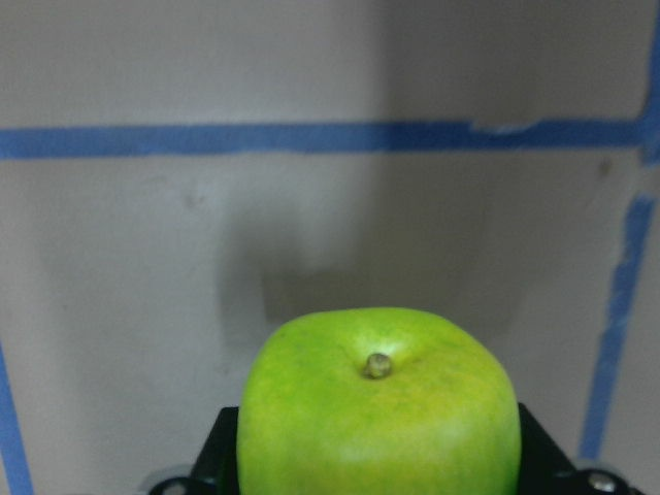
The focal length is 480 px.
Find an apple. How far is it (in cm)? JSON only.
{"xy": [367, 401], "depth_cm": 12.6}
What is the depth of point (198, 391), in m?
0.182
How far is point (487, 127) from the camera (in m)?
0.156
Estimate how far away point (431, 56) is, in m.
0.148
